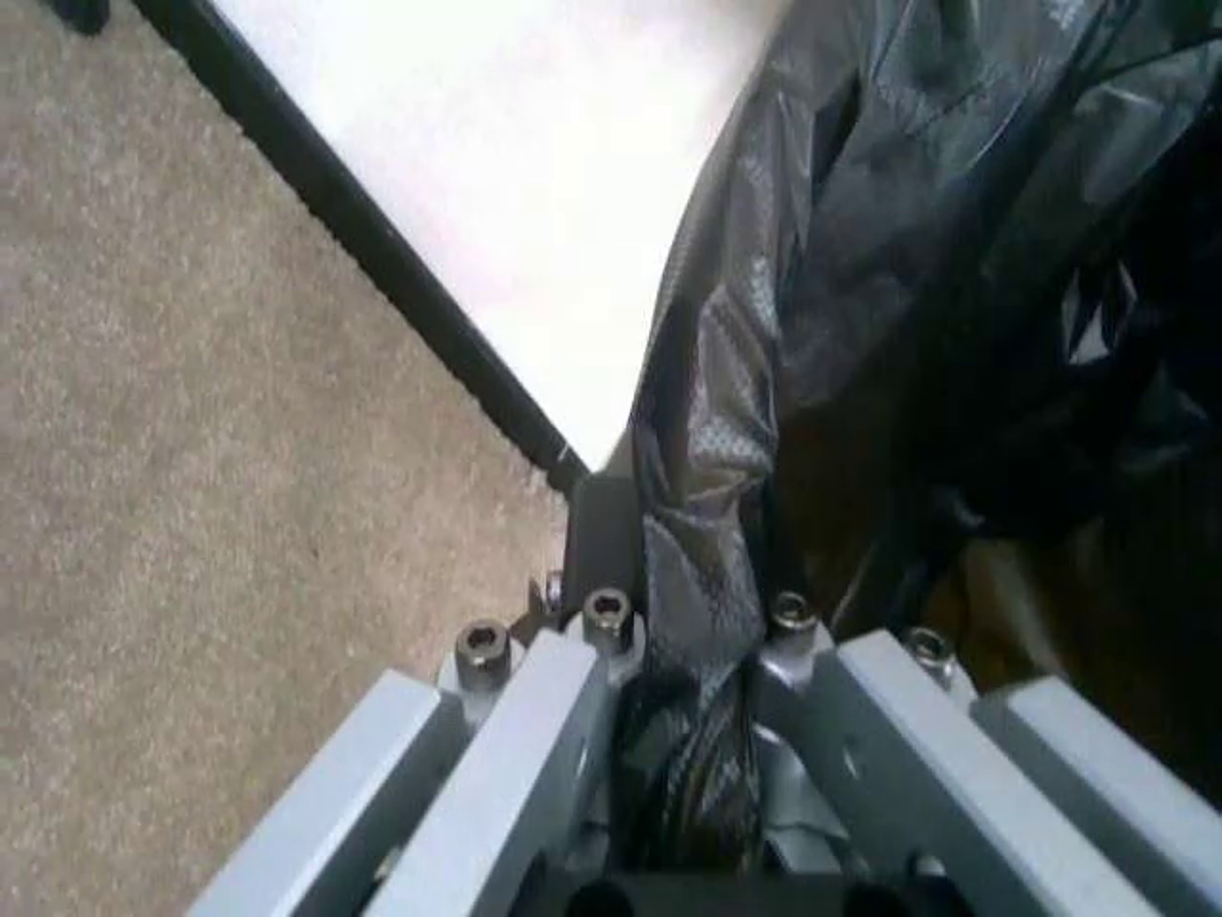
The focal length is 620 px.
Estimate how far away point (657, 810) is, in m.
0.09
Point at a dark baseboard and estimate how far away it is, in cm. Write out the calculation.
Position in the image: (379, 239)
Edges: (347, 250), (385, 218)
Size in the image = √((385 - 347)² + (250 - 218)²) = 50 px
Physical size ≈ 4.2 cm
Depth = focal length · physical size / size in the image = 620 · 4.2 / 50 = 52.1 cm
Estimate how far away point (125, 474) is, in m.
0.37
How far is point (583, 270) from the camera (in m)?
0.49
